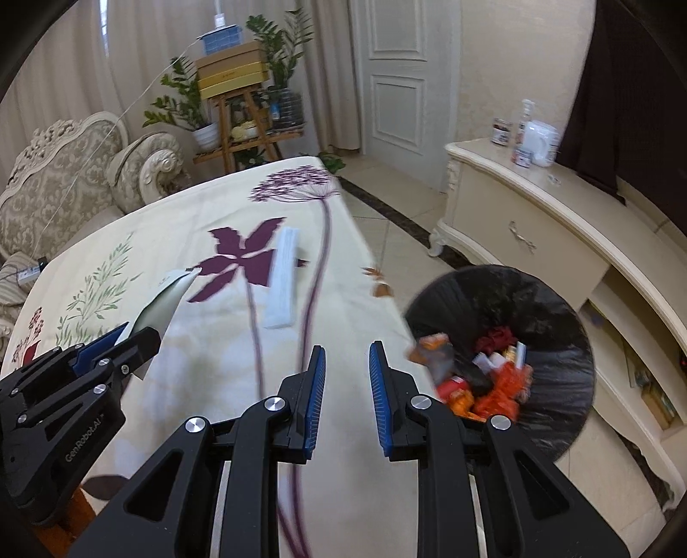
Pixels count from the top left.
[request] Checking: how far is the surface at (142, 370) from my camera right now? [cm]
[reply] 11.9cm
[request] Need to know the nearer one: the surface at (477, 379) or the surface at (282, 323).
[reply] the surface at (282, 323)
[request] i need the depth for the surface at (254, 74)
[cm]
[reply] 77.1cm
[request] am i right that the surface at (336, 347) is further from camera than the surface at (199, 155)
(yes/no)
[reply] no
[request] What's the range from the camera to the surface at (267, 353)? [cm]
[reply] 16.6cm
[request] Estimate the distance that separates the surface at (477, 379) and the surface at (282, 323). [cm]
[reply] 24.7cm
